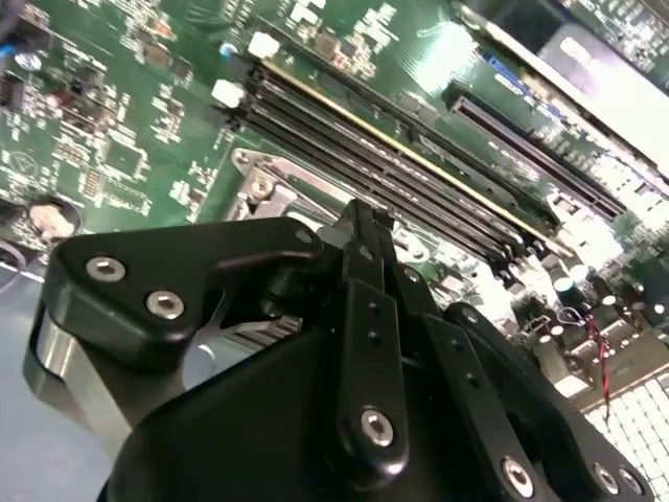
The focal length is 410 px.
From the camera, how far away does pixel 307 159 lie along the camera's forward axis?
6.79 inches

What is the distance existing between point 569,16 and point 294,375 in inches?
3.47

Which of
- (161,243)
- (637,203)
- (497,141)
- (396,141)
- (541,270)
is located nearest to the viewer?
(161,243)

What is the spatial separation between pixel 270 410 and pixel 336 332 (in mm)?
25

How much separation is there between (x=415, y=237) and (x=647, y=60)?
10.8cm

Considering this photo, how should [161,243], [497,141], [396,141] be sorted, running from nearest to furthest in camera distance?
1. [161,243]
2. [396,141]
3. [497,141]

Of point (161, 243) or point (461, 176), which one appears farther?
point (461, 176)

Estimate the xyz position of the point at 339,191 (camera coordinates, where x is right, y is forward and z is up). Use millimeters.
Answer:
(3, 183, 25)

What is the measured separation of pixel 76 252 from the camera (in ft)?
0.236

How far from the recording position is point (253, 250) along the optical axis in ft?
0.316

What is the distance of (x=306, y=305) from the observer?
0.367 feet

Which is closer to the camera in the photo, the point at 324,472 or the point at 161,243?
the point at 324,472

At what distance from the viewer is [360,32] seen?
0.478ft

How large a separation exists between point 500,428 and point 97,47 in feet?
0.589

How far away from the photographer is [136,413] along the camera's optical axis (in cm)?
6.3

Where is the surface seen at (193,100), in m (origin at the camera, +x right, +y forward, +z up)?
(-0.056, 0.164, 0.059)

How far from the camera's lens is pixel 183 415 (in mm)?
59

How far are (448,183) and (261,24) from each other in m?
0.096

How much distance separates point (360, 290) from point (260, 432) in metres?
0.042

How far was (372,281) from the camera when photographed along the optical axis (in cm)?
10.7

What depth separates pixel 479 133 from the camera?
165 mm

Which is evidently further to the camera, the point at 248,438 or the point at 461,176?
the point at 461,176

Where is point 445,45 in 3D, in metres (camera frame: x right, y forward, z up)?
(0.040, 0.146, 0.073)
